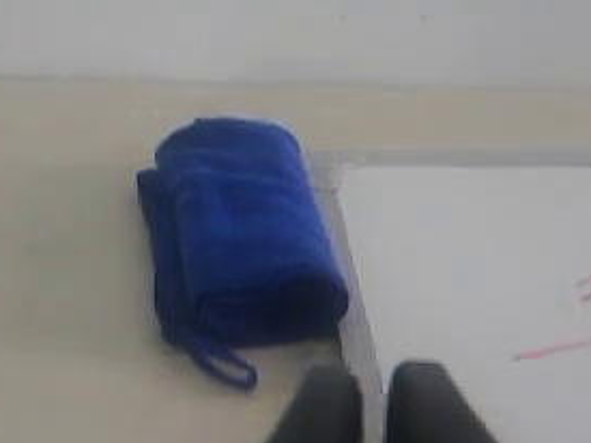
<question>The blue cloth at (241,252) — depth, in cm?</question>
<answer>45.2 cm.</answer>
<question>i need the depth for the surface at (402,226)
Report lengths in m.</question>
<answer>0.536 m.</answer>
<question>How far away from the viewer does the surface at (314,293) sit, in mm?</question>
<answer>451 mm.</answer>
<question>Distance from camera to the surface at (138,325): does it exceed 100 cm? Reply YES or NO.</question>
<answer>NO.</answer>
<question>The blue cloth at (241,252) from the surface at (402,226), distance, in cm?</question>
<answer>11.5 cm.</answer>
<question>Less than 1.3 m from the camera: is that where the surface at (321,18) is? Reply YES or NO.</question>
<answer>YES.</answer>
